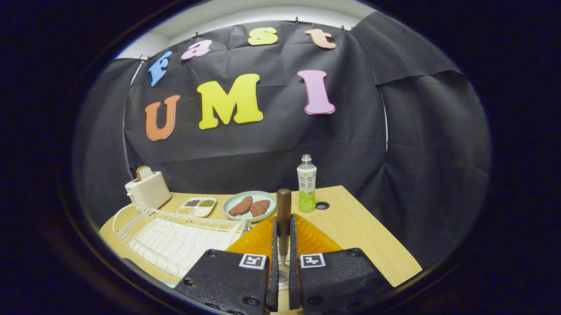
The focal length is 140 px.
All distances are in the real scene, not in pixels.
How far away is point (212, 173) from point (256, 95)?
1.678 feet

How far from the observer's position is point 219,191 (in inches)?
27.78

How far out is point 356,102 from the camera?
648 millimetres

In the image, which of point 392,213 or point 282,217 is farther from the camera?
point 392,213

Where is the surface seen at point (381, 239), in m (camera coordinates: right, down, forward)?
(0.245, 0.228, 0.233)

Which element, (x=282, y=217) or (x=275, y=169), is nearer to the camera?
(x=282, y=217)

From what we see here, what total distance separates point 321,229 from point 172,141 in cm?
87.7

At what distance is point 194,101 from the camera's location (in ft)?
1.923

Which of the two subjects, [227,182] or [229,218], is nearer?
[229,218]

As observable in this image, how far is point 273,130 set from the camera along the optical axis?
0.661m

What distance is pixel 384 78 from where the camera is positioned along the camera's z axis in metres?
0.512

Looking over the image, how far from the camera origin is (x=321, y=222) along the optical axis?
1.230ft

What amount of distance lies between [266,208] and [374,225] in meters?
0.361

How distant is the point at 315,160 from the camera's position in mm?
706

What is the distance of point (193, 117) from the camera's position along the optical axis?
609 mm

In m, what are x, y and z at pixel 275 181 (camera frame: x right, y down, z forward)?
(-0.048, 0.115, 0.713)

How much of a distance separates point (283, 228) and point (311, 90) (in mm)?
718
